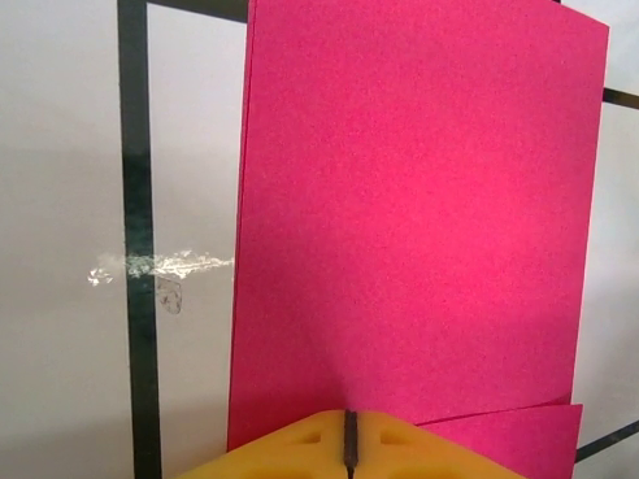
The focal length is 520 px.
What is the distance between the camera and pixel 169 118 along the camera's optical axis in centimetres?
7.7

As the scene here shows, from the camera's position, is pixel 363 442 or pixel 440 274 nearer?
pixel 363 442

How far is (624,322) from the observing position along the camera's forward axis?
0.148 m

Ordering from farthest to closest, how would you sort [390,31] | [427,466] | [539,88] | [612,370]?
1. [612,370]
2. [539,88]
3. [390,31]
4. [427,466]

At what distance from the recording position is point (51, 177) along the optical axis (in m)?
0.069

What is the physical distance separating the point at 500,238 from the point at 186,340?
74 millimetres

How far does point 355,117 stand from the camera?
9.4 cm

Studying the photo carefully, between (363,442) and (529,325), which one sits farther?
(529,325)

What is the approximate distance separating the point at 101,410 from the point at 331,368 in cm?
3.9

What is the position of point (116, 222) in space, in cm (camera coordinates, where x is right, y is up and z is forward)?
(-2.8, 0.2, 7.3)

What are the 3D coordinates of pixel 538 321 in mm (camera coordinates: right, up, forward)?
(55, -20, 125)

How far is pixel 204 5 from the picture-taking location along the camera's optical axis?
7.9 centimetres

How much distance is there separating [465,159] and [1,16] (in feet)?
0.276

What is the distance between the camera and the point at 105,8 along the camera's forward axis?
0.072 meters

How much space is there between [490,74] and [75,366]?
0.099 metres

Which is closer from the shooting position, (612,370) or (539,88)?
(539,88)

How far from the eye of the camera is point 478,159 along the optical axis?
112mm

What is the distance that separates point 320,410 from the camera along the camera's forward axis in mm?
92

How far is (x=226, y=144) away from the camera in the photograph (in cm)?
8.1

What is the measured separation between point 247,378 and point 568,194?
0.095 metres

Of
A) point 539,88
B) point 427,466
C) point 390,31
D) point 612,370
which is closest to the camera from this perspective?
point 427,466

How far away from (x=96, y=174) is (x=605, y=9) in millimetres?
137

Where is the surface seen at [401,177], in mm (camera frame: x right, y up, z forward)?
(16, 12, 100)
